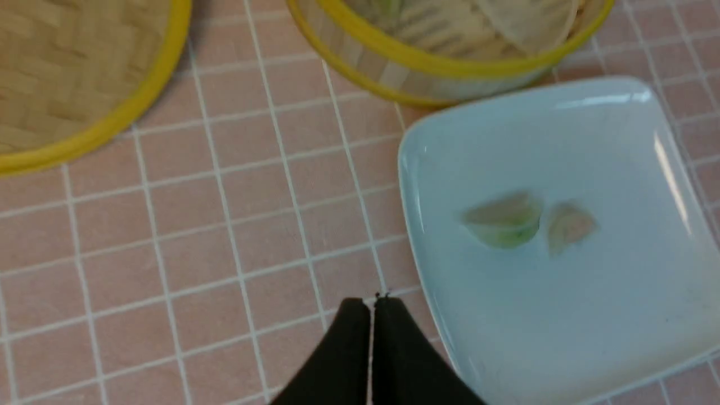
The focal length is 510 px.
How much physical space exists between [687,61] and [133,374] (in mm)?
516

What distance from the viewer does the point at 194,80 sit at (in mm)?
374

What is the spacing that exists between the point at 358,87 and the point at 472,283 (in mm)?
172

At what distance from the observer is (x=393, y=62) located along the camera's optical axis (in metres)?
0.346

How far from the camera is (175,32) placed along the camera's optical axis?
1.171ft

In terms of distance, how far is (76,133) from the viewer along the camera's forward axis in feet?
1.125

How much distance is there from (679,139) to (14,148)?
0.510m

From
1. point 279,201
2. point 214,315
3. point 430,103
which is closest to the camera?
point 214,315

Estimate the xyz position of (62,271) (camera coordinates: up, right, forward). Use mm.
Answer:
(-40, -192, 328)

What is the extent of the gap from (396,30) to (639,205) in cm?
23.8

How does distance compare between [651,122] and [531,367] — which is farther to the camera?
[651,122]

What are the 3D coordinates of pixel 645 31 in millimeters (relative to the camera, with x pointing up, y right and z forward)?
(159, 255, 459)

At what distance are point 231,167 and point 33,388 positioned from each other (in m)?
0.184

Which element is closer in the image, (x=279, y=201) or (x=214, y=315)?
(x=214, y=315)

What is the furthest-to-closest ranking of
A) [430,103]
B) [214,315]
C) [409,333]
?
1. [430,103]
2. [214,315]
3. [409,333]

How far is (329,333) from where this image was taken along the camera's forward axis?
0.317 feet

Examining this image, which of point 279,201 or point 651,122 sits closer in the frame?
point 279,201

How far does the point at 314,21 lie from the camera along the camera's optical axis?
14.76 inches

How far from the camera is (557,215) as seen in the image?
391 millimetres

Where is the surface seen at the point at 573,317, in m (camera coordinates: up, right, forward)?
(-0.081, 0.157, 0.379)

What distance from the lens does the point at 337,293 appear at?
356 mm

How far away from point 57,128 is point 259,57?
0.483ft

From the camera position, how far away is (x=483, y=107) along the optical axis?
0.388 m
